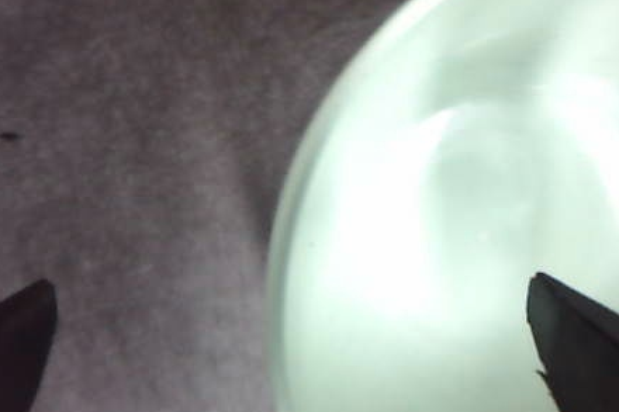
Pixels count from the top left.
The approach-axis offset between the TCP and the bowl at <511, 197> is 5.0 cm.
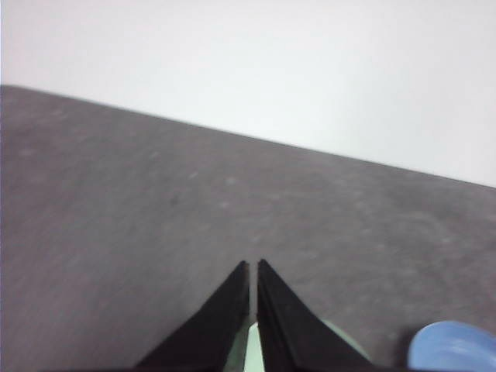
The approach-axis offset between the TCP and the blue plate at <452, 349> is 22.2 cm.
